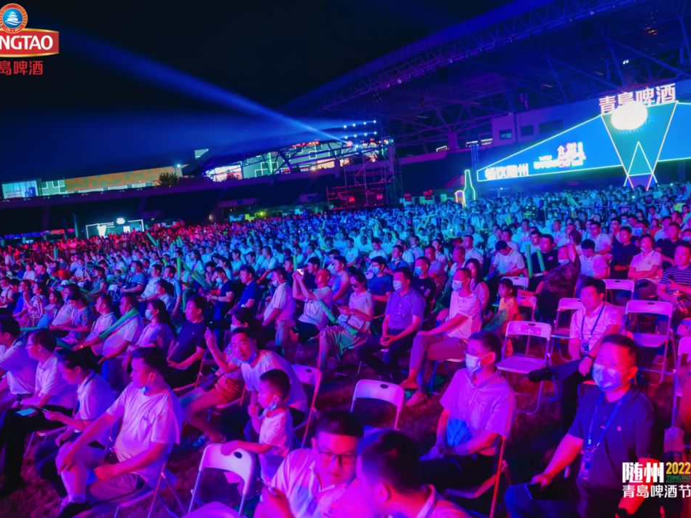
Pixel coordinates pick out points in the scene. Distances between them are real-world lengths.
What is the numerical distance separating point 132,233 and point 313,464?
24010 millimetres

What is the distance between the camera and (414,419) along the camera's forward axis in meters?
4.02

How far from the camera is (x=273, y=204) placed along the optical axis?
1509 inches

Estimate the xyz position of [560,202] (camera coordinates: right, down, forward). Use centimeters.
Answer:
(718, -189, 1512)

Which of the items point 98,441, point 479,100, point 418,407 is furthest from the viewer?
point 479,100

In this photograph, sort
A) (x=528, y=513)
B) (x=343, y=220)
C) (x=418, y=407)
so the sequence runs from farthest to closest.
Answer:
(x=343, y=220)
(x=418, y=407)
(x=528, y=513)

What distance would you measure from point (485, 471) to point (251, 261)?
7233 mm

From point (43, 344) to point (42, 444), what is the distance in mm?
933

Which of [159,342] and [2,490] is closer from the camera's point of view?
[2,490]

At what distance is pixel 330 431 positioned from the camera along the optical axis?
6.79 feet

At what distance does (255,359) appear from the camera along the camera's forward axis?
352cm

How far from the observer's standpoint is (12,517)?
3.36 m

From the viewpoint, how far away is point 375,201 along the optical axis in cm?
2656

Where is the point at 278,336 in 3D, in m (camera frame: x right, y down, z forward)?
(-0.81, 0.94, 5.54)

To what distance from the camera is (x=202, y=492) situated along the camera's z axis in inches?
133

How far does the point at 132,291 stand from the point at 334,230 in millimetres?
9263

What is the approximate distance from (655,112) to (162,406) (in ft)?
71.0

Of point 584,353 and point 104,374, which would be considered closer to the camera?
point 584,353

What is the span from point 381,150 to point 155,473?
1093 inches

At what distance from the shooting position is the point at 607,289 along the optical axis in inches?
224

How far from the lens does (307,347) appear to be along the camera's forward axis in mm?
6481

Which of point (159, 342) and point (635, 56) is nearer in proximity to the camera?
point (159, 342)

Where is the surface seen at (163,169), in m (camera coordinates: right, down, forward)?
(-17.38, -8.60, 43.77)
